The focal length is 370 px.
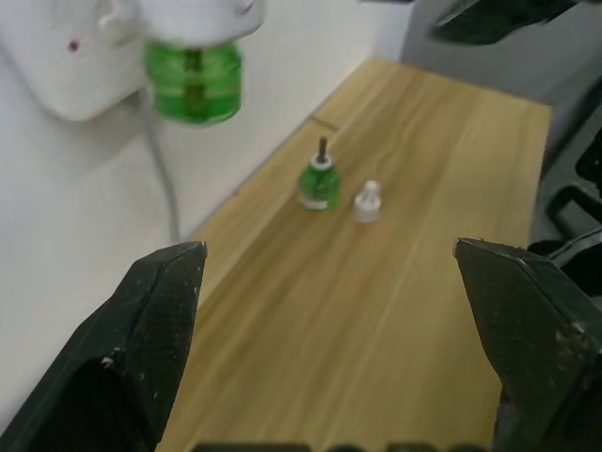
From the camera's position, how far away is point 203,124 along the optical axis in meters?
0.185

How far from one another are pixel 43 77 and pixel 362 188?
0.304m

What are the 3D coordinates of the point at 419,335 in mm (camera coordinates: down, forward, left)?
(89, 297, -95)

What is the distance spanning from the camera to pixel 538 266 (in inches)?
2.94

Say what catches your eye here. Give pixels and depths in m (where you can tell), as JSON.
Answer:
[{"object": "thin cord", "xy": [168, 194]}, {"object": "white cap", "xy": [366, 200], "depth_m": 0.367}]

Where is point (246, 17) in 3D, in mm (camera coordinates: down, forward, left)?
(-85, 150, 22)

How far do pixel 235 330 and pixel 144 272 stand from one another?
230mm

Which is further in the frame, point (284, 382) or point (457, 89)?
point (457, 89)

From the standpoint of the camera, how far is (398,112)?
0.507 metres

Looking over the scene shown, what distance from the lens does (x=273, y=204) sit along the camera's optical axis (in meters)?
0.386

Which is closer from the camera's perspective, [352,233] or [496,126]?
[352,233]

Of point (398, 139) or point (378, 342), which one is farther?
point (398, 139)

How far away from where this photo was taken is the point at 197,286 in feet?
0.305

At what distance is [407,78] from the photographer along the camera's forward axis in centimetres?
56.9

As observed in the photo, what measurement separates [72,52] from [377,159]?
1.095 ft

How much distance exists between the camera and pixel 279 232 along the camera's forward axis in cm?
36.3

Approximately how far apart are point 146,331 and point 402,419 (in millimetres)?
243

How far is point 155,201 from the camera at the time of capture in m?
0.293
